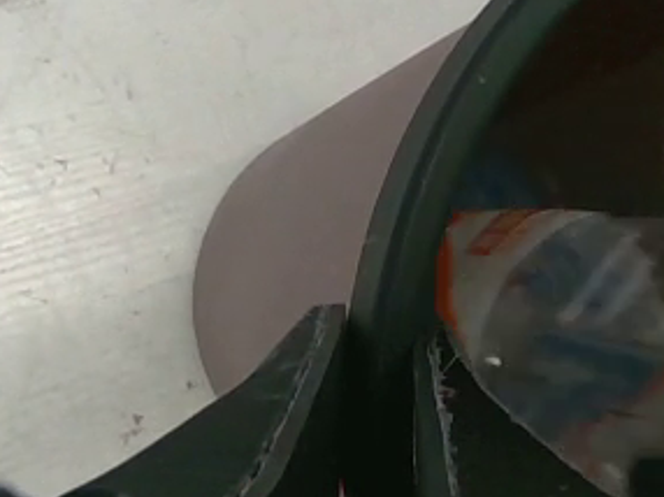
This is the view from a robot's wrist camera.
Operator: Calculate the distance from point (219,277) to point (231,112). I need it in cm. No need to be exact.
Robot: approx. 8 centimeters
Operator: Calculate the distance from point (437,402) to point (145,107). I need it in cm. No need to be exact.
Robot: approx. 29 centimeters
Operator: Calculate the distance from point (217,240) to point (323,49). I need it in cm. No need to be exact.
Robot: approx. 10 centimeters
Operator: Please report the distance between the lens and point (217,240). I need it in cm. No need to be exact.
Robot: approx. 36 centimeters
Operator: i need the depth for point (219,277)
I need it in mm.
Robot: approx. 343 millimeters
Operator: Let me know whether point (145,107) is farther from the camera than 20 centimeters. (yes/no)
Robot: yes
